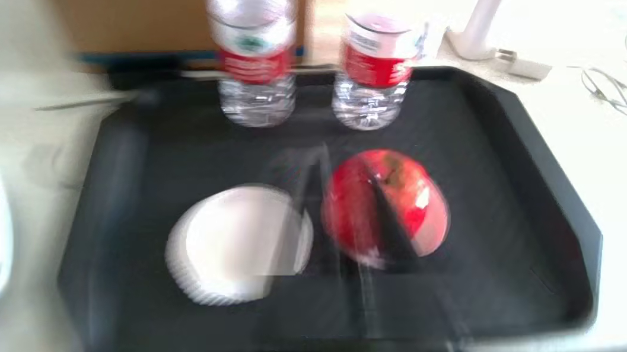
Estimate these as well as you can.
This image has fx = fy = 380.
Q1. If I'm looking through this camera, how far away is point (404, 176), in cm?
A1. It's roughly 30.7 cm from the lens.

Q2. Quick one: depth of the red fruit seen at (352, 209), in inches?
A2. Close to 12.3 in.

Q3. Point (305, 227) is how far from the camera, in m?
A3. 0.356 m from the camera.

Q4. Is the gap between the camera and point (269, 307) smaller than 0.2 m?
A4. no

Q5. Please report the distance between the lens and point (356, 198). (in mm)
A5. I'd say 310 mm.

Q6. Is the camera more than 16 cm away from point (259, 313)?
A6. yes

